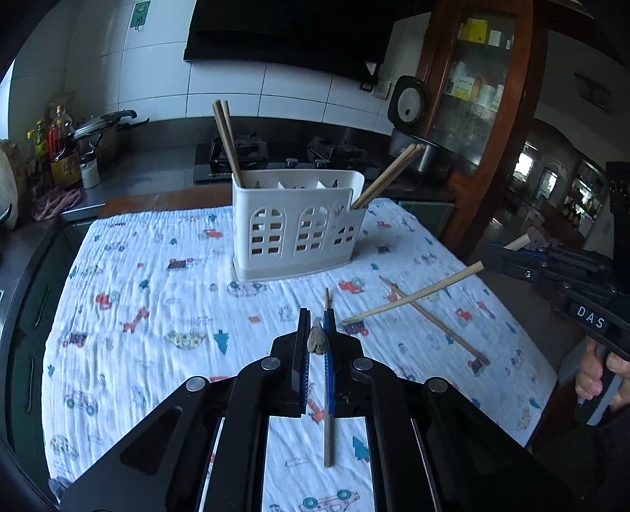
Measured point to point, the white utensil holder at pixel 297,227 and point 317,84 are 100.7 centimetres apart.
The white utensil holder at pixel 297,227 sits 31.3 centimetres from the camera.
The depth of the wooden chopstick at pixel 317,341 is 11.7 centimetres.
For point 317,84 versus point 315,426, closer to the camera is point 315,426.
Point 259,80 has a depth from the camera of 84.9 centimetres.
